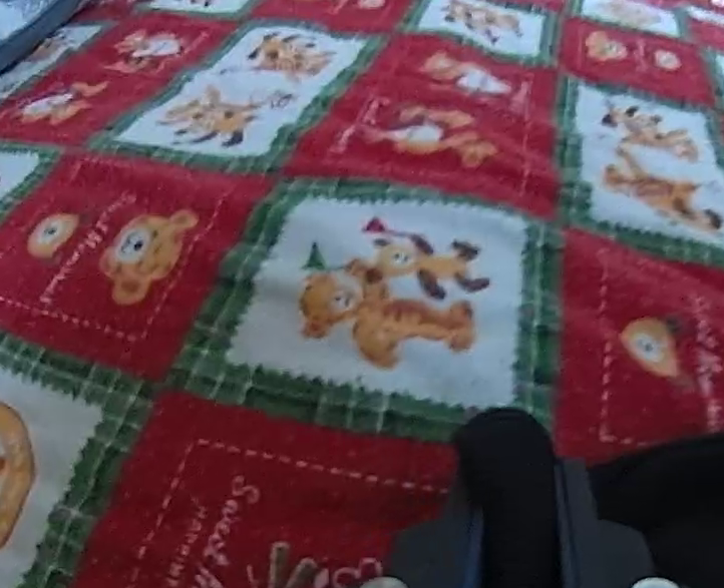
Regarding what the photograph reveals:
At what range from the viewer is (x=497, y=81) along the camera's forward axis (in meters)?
0.292

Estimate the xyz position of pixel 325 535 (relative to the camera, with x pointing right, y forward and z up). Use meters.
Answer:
(-0.009, 0.122, -0.050)

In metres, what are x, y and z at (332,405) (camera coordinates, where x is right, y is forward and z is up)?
(-0.008, 0.146, -0.026)

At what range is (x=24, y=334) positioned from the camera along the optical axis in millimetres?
164

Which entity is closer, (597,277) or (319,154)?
(597,277)

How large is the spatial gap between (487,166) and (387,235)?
59 mm

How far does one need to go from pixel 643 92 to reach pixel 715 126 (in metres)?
0.046

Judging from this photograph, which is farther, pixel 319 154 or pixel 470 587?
pixel 319 154

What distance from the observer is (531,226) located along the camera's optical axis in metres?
0.195

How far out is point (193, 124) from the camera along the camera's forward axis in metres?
0.252

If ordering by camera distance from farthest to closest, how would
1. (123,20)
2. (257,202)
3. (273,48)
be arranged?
(123,20) → (273,48) → (257,202)

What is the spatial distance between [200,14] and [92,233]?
233mm

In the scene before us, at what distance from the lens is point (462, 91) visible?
27.9cm

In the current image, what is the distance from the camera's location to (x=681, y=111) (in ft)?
0.938

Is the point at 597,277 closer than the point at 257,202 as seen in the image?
Yes

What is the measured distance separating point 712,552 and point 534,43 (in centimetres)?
31.7

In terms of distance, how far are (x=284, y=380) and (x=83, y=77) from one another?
0.827ft

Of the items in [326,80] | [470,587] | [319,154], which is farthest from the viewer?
[326,80]

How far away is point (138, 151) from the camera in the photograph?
0.771ft

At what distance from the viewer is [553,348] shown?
0.157m

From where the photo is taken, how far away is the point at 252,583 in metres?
0.114

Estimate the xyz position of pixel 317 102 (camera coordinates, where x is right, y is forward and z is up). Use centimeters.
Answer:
(-2.2, 26.3, 8.4)

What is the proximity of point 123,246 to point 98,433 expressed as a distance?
7.0cm
